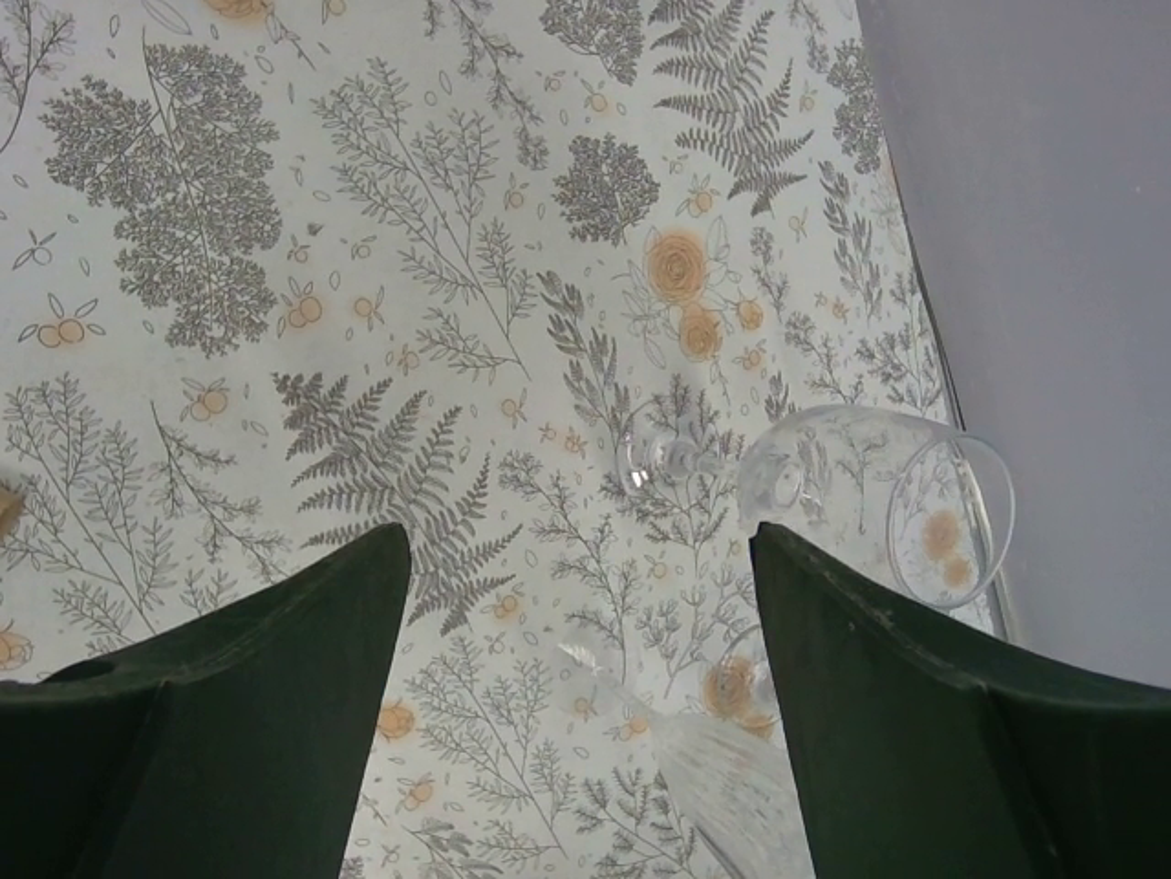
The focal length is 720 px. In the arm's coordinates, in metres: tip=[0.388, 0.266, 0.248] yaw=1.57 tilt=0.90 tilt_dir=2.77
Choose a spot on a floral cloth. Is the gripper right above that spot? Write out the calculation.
Floral cloth: pixel (359, 264)
Where the gripper would land: (393, 460)
Gap right in the picture ≈ -0.016 m
Gap up in the picture ≈ 0.094 m
Picture right, in the arm's axes = (cos(yaw), sin(yaw)) = (cos(1.57), sin(1.57)) = (0.001, 1.000)
Picture up, in the arm's axes = (-sin(yaw), cos(yaw)) = (-1.000, 0.001)
Move = gap right × picture right + gap up × picture up = -0.016 × (0.001, 1.000) + 0.094 × (-1.000, 0.001) = (-0.094, -0.016) m
New position = tip + move = (0.388, 0.266) + (-0.094, -0.016) = (0.294, 0.250) m
Distance to move = √((-0.094)² + (-0.016)²) = 0.095 m
Lined up (within 0.02 m)? 0.095 ≥ 0.02, so no
